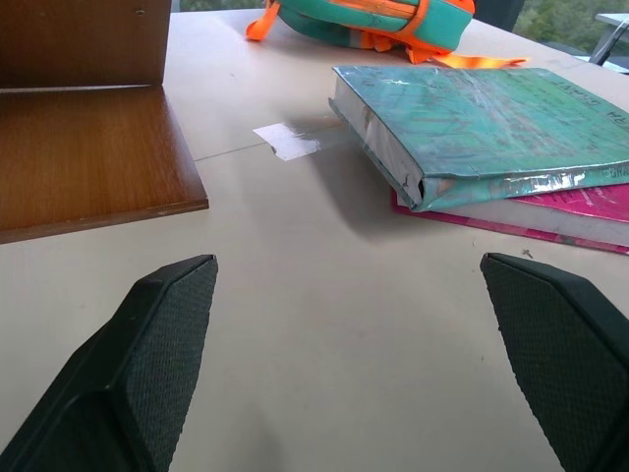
1. How far back from the lens is the point at (279,241)? [inches]
9.0 inches.
2. How far is the point at (194,359) from me, looking through this camera? [inches]
3.3 inches.
3. i need the depth for the point at (75,139)
[inches]
10.8 inches.
4. What's the distance from my viewpoint to the point at (583,258)? [inches]
9.9 inches.
5. The point at (24,330) — depth? [inches]
6.7 inches.
